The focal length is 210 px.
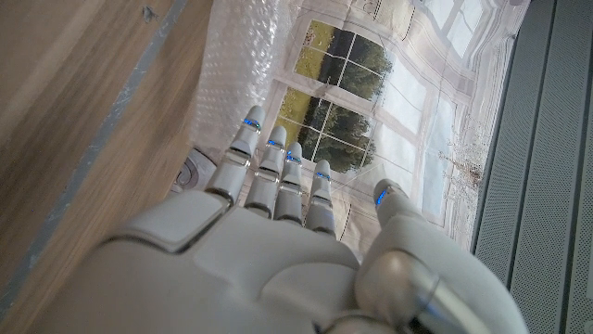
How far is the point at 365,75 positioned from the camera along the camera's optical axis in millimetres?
567

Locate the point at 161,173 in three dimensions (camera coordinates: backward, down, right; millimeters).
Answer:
(-401, -1, -270)

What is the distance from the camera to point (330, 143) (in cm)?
56.1

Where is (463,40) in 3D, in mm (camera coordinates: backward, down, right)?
(-736, -442, 584)

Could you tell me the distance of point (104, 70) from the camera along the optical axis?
0.664 feet

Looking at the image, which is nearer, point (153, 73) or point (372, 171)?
point (153, 73)

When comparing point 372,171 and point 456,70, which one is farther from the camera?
point 456,70

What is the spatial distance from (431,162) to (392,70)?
0.927ft

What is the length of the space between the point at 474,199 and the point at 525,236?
2.943ft

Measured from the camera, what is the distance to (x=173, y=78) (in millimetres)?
315

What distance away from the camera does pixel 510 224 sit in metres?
1.23

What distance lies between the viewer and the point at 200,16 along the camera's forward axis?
318mm

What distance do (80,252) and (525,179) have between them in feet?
6.32

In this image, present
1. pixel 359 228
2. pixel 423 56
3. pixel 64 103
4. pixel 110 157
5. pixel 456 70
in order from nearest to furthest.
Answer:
pixel 64 103 < pixel 110 157 < pixel 359 228 < pixel 423 56 < pixel 456 70

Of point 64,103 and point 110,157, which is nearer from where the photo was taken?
point 64,103

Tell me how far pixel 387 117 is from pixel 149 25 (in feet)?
1.77

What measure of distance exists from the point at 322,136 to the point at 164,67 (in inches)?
14.69

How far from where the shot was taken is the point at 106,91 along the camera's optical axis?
214 mm

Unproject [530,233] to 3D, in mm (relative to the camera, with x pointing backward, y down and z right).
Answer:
(-1168, 309, 1306)

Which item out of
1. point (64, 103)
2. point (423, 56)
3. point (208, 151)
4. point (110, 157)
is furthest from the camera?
point (423, 56)

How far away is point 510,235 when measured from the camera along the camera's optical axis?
1211 millimetres

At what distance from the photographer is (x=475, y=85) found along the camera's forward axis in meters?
0.75

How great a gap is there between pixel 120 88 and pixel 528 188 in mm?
1867
